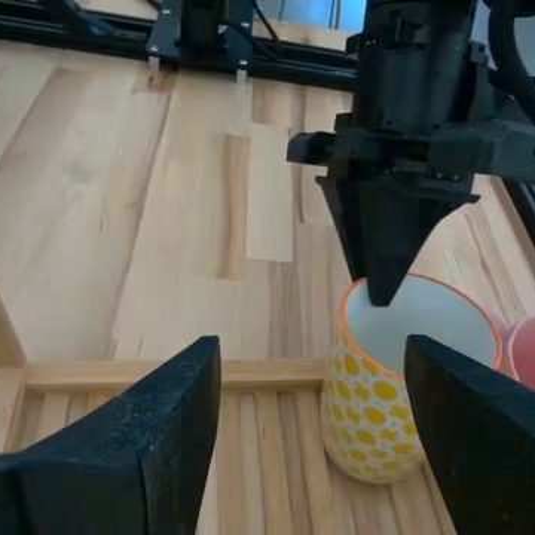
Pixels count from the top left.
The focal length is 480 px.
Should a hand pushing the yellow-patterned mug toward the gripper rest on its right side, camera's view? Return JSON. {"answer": "yes"}
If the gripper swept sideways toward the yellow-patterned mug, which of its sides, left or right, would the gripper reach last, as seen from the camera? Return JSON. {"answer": "right"}
